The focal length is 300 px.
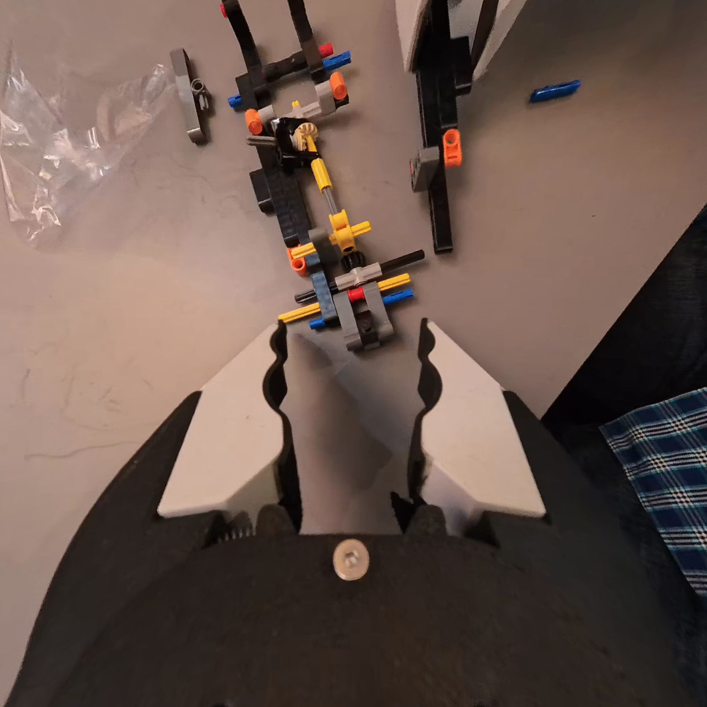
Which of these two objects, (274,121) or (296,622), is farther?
(274,121)

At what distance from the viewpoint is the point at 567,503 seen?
61 millimetres

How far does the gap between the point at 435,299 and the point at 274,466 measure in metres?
0.124

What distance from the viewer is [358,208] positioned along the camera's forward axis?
0.166m

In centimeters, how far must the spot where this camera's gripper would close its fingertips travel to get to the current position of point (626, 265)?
14.8

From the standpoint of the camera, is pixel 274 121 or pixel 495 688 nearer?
pixel 495 688

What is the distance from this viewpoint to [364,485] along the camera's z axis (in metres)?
0.154

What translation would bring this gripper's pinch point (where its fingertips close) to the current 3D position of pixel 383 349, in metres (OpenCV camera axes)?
(0.016, 0.013, 0.008)

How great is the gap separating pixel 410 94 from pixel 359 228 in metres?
0.098

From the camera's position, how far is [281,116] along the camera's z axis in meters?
0.171

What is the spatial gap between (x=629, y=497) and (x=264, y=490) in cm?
24.0

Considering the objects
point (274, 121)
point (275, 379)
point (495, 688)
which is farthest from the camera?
point (274, 121)

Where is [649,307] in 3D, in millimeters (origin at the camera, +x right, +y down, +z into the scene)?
(195, -30, 195)

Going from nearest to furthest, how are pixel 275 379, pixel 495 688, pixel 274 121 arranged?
pixel 495 688
pixel 275 379
pixel 274 121

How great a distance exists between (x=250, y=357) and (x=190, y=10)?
0.228 m

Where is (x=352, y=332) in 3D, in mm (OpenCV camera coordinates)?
(0, -10, 148)

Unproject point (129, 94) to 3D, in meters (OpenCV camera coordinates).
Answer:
(-0.133, -0.154, 0.176)

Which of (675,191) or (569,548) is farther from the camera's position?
(675,191)

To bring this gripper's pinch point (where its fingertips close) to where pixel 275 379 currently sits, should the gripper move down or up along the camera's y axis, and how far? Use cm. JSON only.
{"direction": "down", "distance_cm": 2.4}

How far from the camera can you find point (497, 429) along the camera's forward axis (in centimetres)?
7.7

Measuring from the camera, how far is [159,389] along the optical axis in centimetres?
16.3

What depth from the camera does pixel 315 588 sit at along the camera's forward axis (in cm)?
4.6

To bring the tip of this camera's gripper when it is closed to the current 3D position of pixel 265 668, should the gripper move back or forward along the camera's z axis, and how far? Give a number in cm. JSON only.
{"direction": "back", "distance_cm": 11.3}

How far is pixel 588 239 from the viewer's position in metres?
0.159

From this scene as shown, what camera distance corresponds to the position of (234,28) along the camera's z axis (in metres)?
0.160

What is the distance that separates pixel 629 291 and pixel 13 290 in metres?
0.340

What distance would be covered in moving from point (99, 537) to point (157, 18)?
276 millimetres
